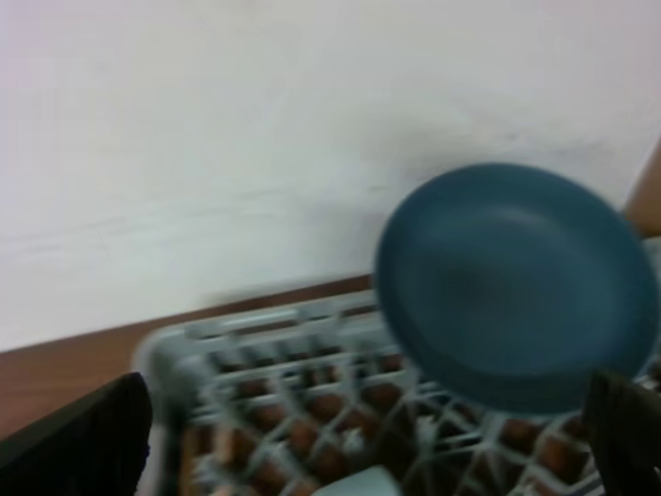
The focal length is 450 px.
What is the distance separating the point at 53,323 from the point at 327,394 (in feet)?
1.008

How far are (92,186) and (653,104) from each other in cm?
48.1

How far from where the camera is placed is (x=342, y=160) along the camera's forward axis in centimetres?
37.8

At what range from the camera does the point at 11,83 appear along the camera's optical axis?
29.5 cm

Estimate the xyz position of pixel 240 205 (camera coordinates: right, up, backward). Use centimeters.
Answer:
(-7.9, 3.7, -40.2)

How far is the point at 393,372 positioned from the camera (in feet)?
1.361

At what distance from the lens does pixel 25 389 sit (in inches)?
19.09

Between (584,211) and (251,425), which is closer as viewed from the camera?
(584,211)

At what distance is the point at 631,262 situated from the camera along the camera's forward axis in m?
0.310

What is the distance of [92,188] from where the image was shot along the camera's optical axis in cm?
36.5

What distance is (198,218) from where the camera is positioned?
0.405 meters

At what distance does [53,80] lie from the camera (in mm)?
297

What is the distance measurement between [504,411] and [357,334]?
152 mm

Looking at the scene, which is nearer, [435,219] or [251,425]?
[435,219]

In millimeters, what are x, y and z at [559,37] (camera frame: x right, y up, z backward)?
(171, 156, -320)

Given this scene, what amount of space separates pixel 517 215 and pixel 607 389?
29.4cm

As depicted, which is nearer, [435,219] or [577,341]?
[577,341]

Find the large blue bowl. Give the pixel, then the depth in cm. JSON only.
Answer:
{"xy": [512, 281], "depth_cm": 35.0}
